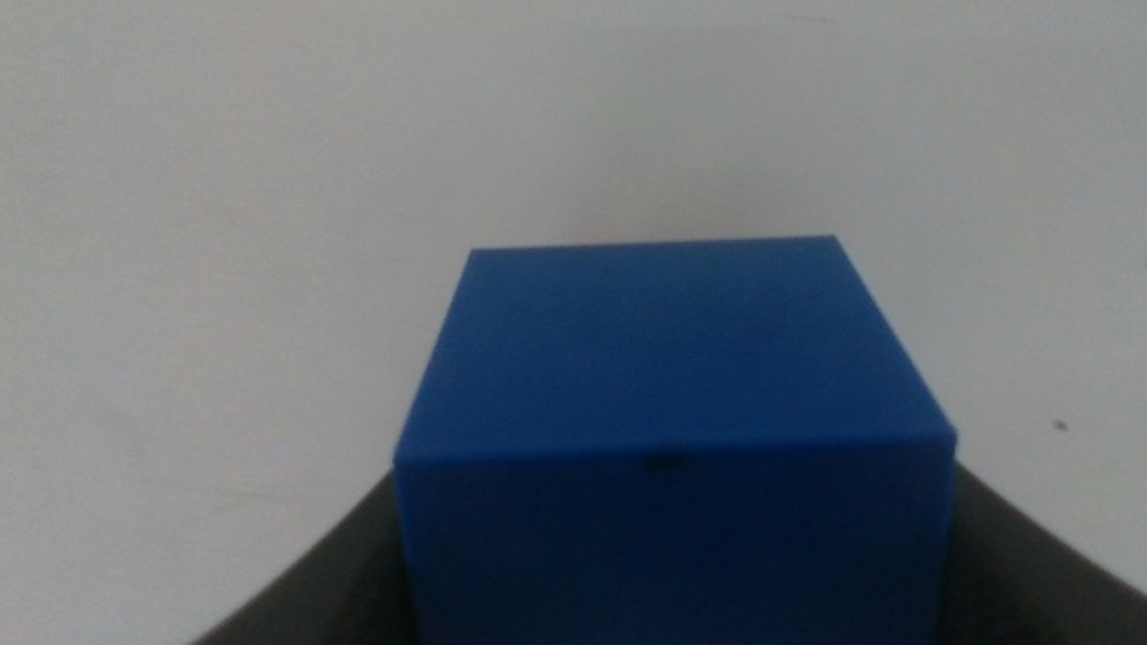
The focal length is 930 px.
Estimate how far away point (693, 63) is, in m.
0.29
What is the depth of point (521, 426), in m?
0.13
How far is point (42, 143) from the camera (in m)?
0.27
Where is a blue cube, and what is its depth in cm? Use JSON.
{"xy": [676, 416], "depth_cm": 13.9}
